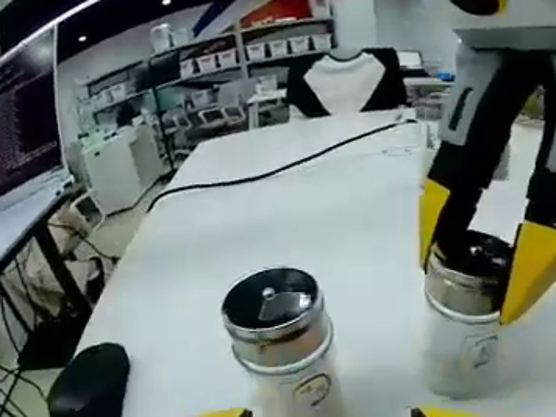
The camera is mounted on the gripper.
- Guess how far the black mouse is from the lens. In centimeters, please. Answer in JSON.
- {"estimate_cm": 17.6}
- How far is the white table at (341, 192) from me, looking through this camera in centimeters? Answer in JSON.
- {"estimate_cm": 46.2}
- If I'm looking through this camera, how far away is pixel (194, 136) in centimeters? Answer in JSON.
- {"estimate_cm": 464.5}
